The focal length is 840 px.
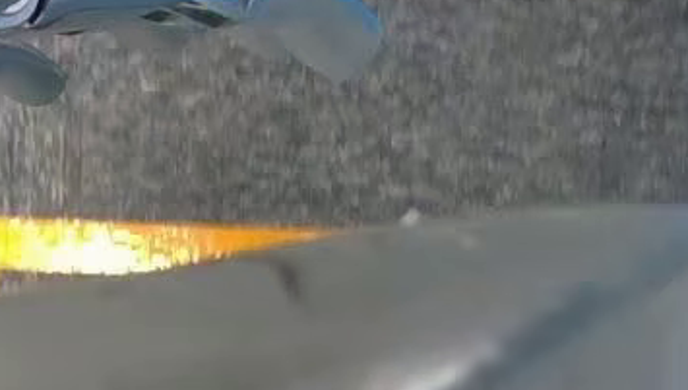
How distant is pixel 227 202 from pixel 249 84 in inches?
2.81

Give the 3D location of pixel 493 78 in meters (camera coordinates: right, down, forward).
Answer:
(0.077, -0.062, 0.488)

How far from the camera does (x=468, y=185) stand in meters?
0.495

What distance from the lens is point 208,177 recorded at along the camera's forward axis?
50.5cm

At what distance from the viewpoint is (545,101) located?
1.598 feet

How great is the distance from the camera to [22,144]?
0.513 metres

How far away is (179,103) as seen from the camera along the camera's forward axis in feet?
1.649

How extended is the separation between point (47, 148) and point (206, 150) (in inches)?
4.13

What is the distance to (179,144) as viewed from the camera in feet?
1.657

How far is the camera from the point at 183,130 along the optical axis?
1.654ft

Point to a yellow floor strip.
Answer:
[93,245]

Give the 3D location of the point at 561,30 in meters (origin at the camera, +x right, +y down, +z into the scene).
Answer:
(0.110, -0.086, 0.483)

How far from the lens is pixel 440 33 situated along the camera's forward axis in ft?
1.600
